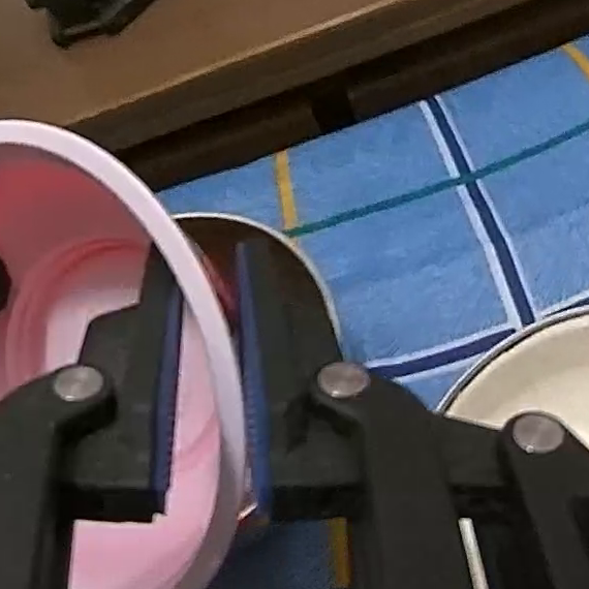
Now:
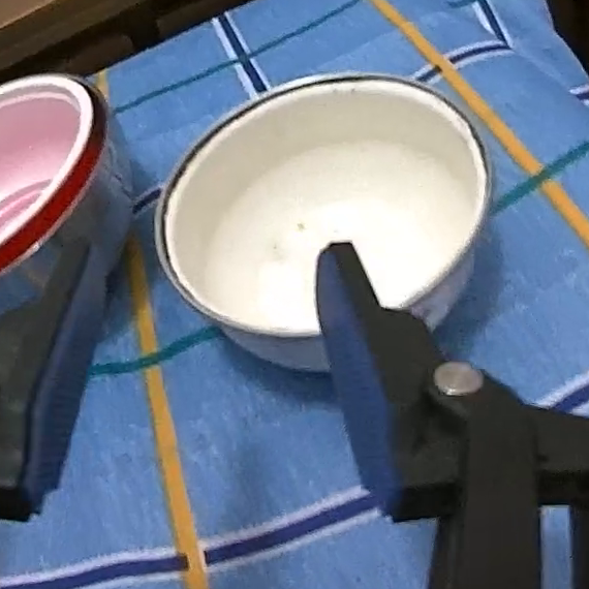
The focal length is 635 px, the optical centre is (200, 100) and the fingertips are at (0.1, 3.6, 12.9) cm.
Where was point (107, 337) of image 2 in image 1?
[295, 556]
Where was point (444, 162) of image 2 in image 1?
out of view
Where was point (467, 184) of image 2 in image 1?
out of view
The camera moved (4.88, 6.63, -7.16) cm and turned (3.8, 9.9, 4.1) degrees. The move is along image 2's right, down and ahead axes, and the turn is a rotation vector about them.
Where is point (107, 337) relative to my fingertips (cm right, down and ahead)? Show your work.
In image 1: (295, 556)
Lens distortion: too large to triangulate
Depth ≈ 23.2 cm
Right of the camera ≈ -3.6 cm
Down from the camera ≈ 9.2 cm
Offset = (right, down, depth) - fingertips = (-3.6, 9.2, 23.2) - (0.1, 3.6, 12.9) = (-3.7, 5.6, 10.3) cm
Between the fingers? no
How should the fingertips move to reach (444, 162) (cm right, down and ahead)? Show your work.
In image 1: out of view, so can't triangulate
Depth ≈ 19.8 cm
Right of the camera ≈ 8.1 cm
Down from the camera ≈ 2.0 cm
Offset = (right, down, depth) - fingertips = (8.1, 2.0, 19.8) - (0.1, 3.6, 12.9) = (8.0, -1.6, 6.9) cm
Between the fingers? no
